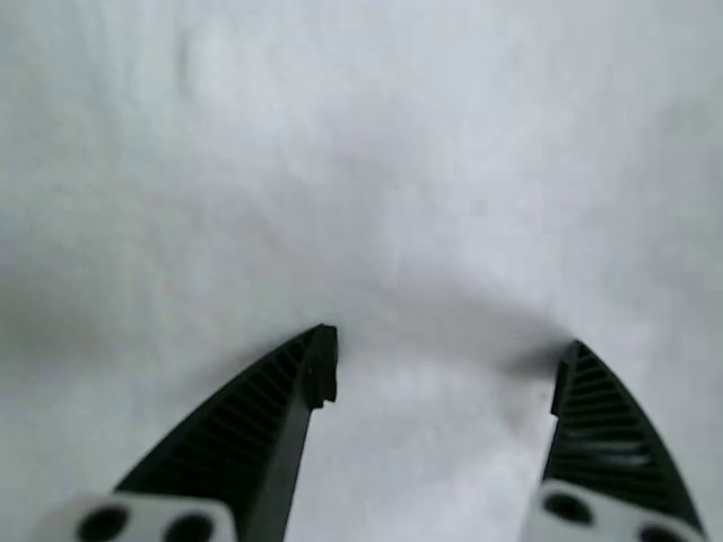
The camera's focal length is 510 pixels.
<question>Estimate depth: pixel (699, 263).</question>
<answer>Looks like 12.1 cm.</answer>
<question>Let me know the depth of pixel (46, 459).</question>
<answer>Pixel (46, 459) sits about 14.4 cm away.</answer>
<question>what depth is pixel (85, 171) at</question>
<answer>The depth is 11.9 cm.</answer>
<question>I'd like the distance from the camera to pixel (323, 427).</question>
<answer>I'd estimate 13.9 cm.</answer>
